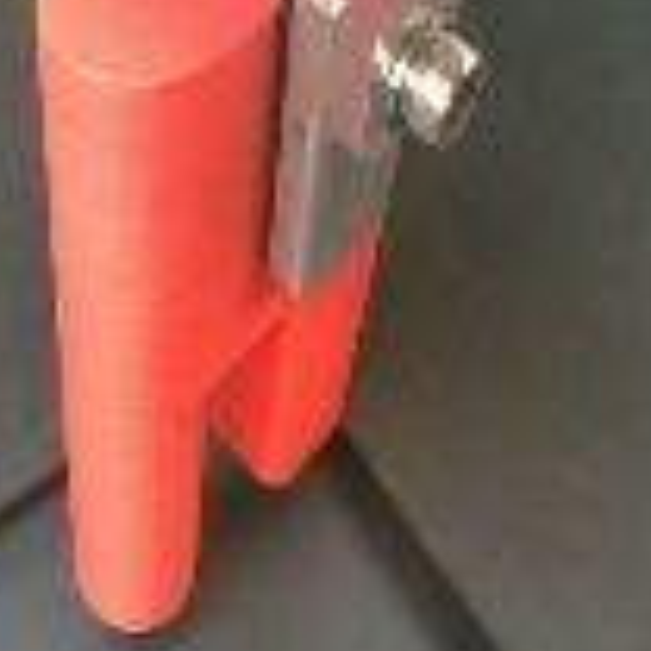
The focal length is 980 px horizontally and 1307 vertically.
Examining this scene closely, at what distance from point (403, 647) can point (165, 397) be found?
0.080 m

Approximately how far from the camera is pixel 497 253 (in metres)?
0.204

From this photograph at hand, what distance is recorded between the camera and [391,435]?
0.689 ft

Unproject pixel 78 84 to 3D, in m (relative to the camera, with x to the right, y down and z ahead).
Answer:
(-0.029, -0.021, 0.113)

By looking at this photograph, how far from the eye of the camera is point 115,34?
11.5 centimetres

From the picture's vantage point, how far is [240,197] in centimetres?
13.5

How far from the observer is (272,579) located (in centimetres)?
20.8

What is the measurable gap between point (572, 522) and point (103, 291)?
100mm

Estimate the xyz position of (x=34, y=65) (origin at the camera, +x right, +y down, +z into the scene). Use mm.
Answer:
(-60, -40, 198)

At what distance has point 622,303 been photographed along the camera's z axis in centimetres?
19.1

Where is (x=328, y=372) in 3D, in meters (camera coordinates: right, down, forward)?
(0.000, 0.007, 0.195)

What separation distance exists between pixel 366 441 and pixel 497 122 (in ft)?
0.185

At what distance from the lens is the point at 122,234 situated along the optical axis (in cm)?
12.6

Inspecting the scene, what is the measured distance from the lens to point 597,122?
0.198 m

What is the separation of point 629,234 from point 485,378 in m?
0.033

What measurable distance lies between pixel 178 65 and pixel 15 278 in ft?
0.317

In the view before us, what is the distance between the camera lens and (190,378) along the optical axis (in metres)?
0.150
